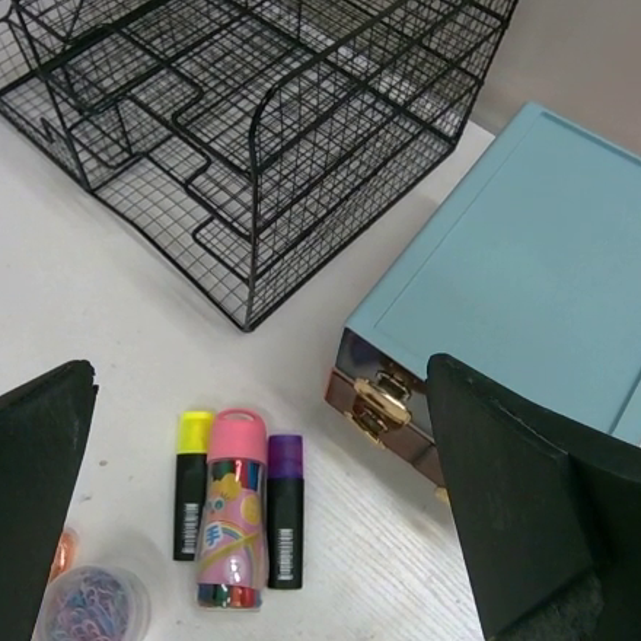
The vertical direction in the picture that takes the teal box near x=565, y=270 to the rack near x=311, y=64 is up.
If the robot picked up the teal box near x=565, y=270, it would carry it to the rack near x=311, y=64 by moving it to the left in the frame.
